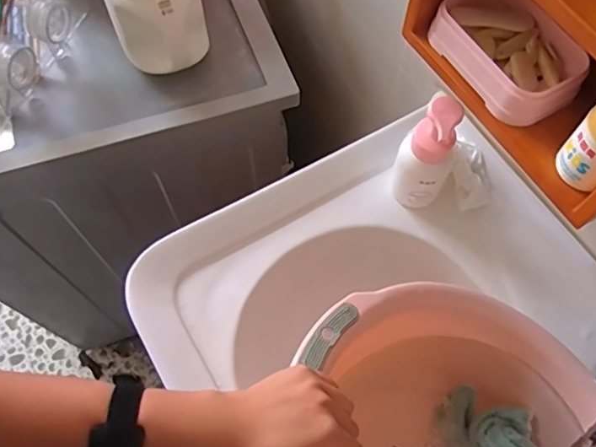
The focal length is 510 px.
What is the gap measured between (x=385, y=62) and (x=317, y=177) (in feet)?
0.851

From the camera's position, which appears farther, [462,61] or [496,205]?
[496,205]

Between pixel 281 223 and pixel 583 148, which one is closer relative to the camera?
pixel 583 148

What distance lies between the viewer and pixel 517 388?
575 mm

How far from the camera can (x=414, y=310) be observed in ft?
1.746

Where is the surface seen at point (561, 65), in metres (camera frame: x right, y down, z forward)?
(0.232, -0.138, 0.439)

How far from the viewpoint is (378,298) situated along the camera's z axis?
1.677ft

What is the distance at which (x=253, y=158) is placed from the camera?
0.885 meters

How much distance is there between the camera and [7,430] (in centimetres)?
35.2

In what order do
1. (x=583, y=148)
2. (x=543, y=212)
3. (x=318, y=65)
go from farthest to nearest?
(x=318, y=65) > (x=543, y=212) > (x=583, y=148)

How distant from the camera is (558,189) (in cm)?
41.3

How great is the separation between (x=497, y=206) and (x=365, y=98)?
0.350 m

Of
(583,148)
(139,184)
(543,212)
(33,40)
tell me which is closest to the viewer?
(583,148)

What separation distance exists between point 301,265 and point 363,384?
0.158m

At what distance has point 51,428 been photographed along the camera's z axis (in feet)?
1.184

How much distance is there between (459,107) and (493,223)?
19.2cm

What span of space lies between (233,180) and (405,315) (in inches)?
18.59

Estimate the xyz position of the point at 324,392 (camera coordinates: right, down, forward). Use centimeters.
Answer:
(2.1, 13.1, 39.9)

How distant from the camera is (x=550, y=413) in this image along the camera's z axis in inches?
21.97

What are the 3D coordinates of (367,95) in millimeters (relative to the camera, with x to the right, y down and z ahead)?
(121, -220, 879)

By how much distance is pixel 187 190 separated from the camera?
0.887 m

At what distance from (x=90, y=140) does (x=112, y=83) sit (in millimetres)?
105

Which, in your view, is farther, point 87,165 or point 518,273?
point 87,165
